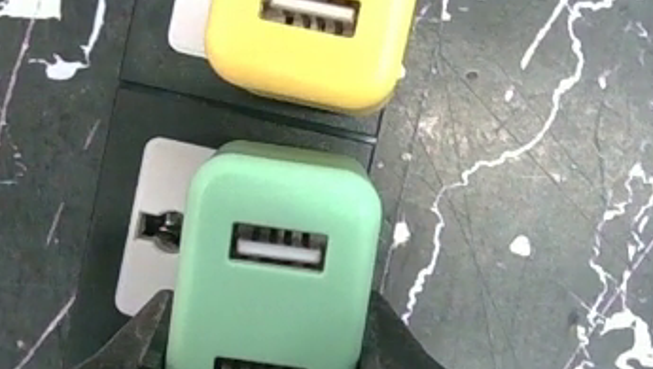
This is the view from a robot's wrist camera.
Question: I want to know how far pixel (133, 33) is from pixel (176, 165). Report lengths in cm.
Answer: Approx. 3.0 cm.

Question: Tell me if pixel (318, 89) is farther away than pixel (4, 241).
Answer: No.

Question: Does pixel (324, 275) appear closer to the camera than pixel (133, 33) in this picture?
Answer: Yes.

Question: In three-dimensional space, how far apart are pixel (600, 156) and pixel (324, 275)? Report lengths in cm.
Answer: Approx. 9.8 cm.

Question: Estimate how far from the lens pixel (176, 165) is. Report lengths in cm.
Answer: Approx. 18.2 cm.

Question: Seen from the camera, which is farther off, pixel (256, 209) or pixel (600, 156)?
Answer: Pixel (600, 156).

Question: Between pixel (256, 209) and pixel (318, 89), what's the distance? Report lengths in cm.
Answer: Approx. 1.8 cm.

